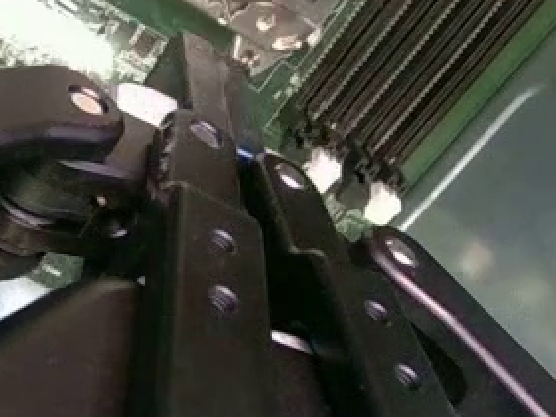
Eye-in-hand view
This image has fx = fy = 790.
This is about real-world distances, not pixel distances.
- d(the spot at pixel <483, 34>, the spot at pixel <128, 112>): 12.1 centimeters.
- the spot at pixel <177, 340> distance to camera: 7.4 centimeters.
- the spot at pixel <483, 34> to the spot at pixel <128, 112> depth separation: 8.6 centimeters.
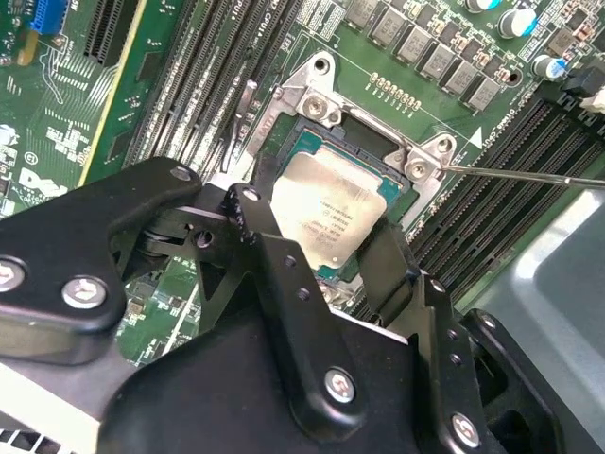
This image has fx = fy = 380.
- d(the spot at pixel <277, 59>, the spot at pixel <265, 335>): 10.0 centimeters.
- the spot at pixel <277, 59> distance to camera: 13.3 centimeters.
- the spot at pixel <511, 186> to the spot at pixel <265, 335> depth separation: 8.2 centimeters.
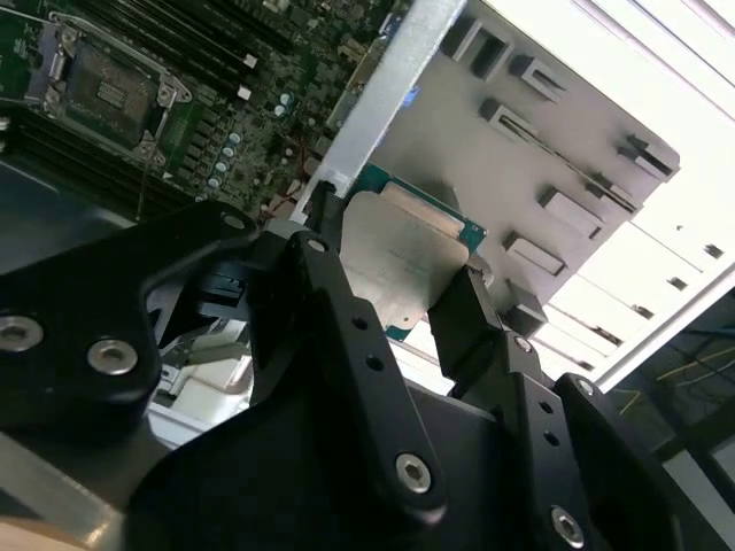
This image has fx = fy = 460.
- d(the spot at pixel <97, 318>, the spot at pixel <632, 340>): 50.1 centimeters.
- the spot at pixel <128, 374> distance to camera: 6.0 centimeters.
- the spot at pixel <540, 125> to the spot at pixel <370, 99> depth separation: 16.1 centimeters.
